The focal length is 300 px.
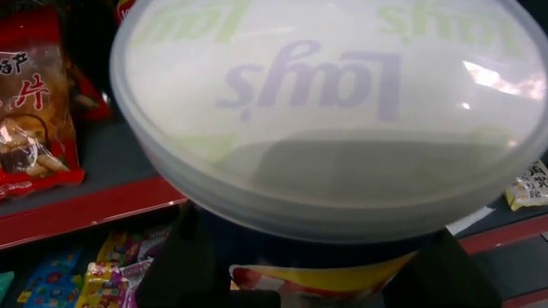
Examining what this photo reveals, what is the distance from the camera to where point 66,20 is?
1.562 ft

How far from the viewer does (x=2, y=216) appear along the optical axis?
362 millimetres

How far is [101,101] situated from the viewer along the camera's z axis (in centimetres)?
49.5

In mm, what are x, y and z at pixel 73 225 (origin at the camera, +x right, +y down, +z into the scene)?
(-245, 88, 366)

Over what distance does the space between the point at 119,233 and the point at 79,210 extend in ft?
1.645

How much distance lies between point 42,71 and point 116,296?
0.519m

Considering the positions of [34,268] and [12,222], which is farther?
[34,268]

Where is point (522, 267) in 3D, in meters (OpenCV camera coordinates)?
(0.820, 0.375, 0.973)

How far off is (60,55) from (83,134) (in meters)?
0.118

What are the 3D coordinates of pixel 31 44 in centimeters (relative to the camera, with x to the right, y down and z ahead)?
(-33.1, -14.9, 41.6)

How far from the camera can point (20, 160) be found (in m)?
0.370

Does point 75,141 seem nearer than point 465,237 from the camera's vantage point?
Yes

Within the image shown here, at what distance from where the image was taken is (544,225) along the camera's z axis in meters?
0.676

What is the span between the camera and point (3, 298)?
0.742 meters

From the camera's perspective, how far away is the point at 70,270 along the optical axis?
0.762 m

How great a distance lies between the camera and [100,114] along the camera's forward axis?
0.493 metres

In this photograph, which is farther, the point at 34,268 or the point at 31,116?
the point at 34,268

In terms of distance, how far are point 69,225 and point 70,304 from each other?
1.608 ft

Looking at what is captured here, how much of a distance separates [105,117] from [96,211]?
19.0cm

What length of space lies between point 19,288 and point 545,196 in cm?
129.5

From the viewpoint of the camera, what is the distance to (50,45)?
430 mm
